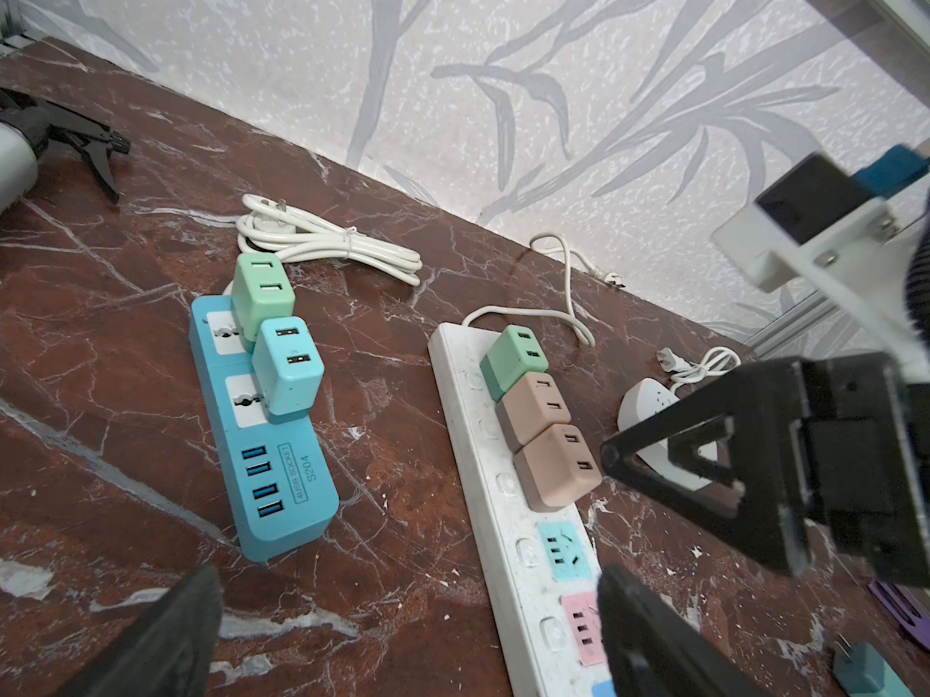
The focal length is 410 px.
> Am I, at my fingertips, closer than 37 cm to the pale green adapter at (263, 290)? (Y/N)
Y
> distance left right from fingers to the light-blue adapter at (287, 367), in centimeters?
Left by 6.2 cm
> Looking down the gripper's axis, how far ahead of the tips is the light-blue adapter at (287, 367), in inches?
5.0 in
